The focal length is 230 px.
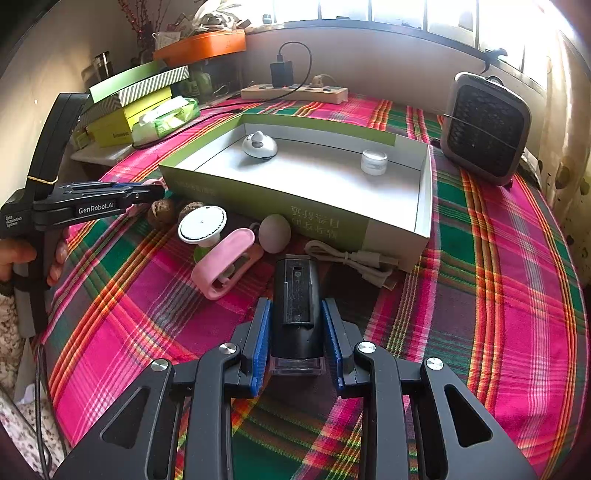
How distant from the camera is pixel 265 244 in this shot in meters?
0.15

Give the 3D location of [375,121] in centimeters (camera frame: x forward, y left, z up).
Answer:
(32.6, -13.8, 21.5)

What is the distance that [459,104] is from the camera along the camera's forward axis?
7.09 inches

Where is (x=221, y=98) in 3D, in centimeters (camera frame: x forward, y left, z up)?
(52.3, 20.7, 42.7)

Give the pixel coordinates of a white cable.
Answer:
(354, 260)

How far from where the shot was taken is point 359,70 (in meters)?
0.43

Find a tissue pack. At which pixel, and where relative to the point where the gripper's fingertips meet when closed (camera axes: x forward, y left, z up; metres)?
(166,120), offset (0.202, 0.243, 0.278)

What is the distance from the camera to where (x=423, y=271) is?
0.14 meters

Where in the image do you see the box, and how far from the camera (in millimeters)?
[258, 199], 159 millimeters

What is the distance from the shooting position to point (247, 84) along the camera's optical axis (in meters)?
0.58

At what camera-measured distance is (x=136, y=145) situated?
35.4cm

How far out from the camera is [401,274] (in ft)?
0.46

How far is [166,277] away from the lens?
150 millimetres

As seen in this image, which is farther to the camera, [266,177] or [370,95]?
[370,95]

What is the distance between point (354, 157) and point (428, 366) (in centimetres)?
22.5

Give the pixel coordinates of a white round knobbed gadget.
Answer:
(259, 144)

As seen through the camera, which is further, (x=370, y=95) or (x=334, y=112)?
(x=370, y=95)

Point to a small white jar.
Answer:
[373,160]

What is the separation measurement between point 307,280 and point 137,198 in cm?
17.6

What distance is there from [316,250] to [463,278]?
11.4 centimetres

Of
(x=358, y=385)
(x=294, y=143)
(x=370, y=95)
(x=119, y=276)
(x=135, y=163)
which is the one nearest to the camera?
(x=358, y=385)

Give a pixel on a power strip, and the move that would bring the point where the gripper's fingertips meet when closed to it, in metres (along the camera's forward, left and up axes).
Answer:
(296, 95), offset (0.290, -0.005, 0.371)

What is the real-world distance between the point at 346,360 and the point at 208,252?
0.11m
